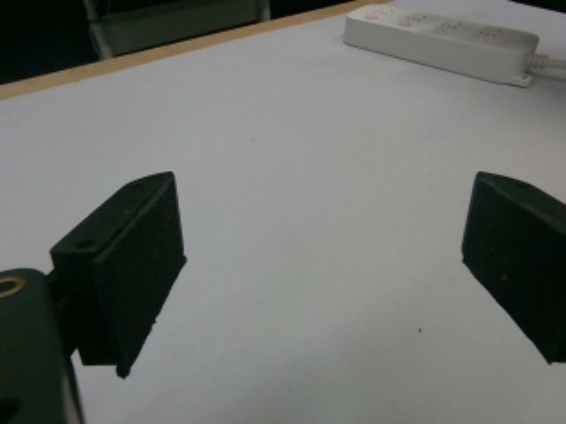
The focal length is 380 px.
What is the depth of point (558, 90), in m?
0.367
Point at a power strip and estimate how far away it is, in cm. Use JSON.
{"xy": [485, 52], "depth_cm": 37.0}
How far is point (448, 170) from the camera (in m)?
0.277
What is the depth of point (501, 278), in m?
0.094
